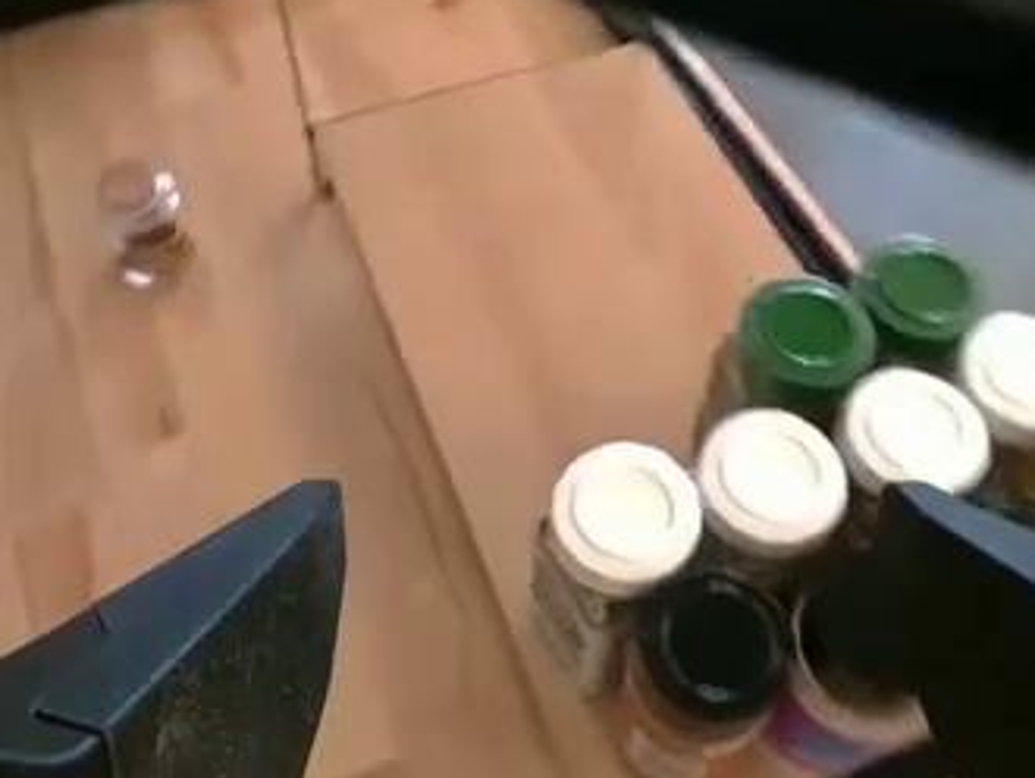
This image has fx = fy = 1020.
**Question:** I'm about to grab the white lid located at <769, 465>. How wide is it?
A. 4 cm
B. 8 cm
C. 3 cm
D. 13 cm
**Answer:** A

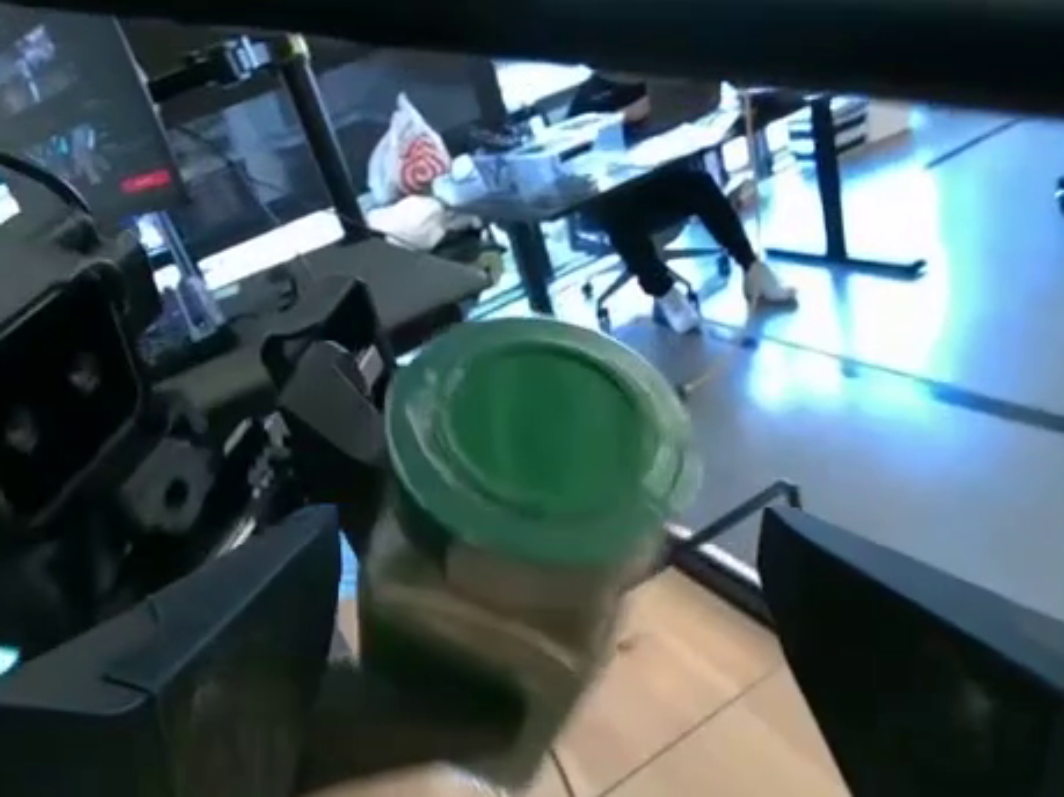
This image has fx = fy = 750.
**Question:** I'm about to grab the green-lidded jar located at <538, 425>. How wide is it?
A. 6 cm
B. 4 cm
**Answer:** B

